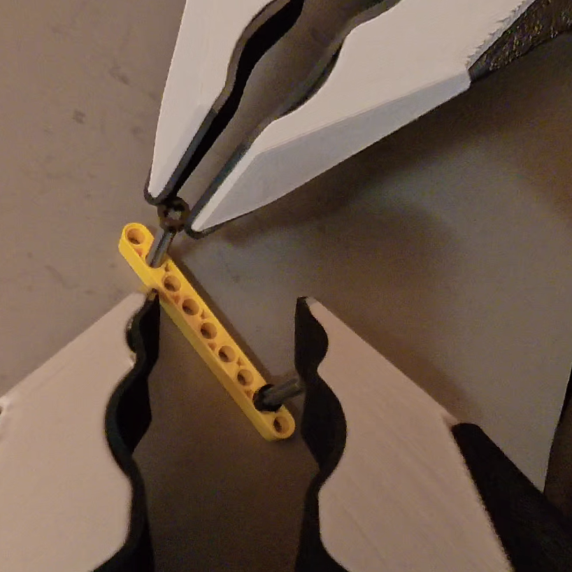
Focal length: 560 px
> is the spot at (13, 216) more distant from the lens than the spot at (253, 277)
no
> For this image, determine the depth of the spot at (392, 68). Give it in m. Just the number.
0.121
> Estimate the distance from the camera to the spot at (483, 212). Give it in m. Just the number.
0.227
